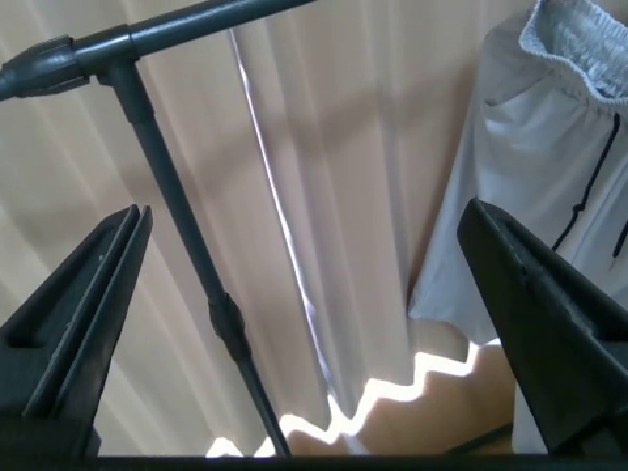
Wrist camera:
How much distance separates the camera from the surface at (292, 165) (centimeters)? Maybe 65.8 cm.
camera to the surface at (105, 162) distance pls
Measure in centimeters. Depth: 56.5 cm.
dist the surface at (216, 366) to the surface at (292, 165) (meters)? Roughly 0.469 m in a straight line.
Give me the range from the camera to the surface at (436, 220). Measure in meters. About 0.850 m from the camera.
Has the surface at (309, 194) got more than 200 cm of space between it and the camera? nope
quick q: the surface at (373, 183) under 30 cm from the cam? nope
